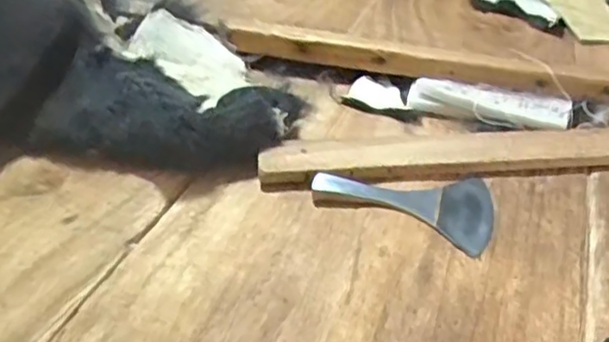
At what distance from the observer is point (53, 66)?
0.561 metres

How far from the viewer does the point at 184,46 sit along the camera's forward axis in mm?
627

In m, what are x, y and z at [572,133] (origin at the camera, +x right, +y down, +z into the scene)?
(0.238, -0.034, 0.535)

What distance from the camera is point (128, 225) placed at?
48.7cm

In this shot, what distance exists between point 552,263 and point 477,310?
7.8 centimetres

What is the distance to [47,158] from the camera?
545 mm

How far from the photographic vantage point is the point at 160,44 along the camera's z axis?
2.048 ft

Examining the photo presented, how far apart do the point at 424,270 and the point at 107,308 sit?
0.204 metres

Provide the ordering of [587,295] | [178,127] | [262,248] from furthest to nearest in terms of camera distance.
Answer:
[178,127], [262,248], [587,295]

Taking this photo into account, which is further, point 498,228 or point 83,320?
point 498,228

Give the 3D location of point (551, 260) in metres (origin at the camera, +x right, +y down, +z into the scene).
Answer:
(0.176, 0.064, 0.426)

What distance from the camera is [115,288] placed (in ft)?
1.417

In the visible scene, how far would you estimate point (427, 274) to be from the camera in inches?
16.45

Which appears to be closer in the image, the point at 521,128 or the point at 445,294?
the point at 445,294

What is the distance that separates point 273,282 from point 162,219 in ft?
0.373

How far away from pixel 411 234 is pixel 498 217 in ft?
0.232

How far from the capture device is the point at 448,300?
1.304ft

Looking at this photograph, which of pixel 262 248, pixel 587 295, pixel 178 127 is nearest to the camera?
pixel 587 295

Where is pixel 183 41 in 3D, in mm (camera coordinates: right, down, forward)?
(-110, -120, 629)

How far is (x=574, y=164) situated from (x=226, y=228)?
0.956ft

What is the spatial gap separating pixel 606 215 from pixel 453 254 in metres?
0.133

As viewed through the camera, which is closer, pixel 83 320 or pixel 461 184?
pixel 83 320

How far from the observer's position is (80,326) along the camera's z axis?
40.7cm
